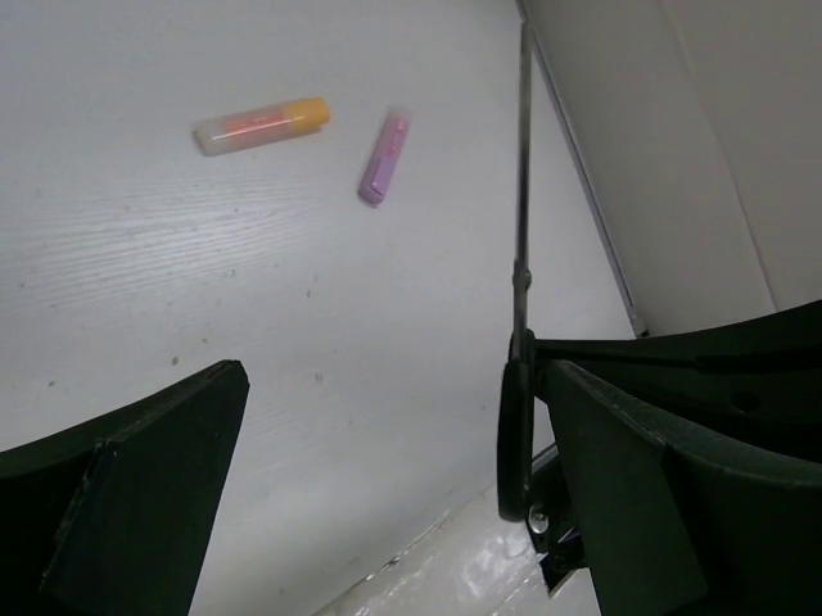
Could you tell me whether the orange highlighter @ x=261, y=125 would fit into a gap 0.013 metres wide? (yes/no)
no

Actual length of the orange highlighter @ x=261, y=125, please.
It comes to about 0.119 metres.

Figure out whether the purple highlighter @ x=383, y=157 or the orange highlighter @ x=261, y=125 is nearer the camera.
Closer: the orange highlighter

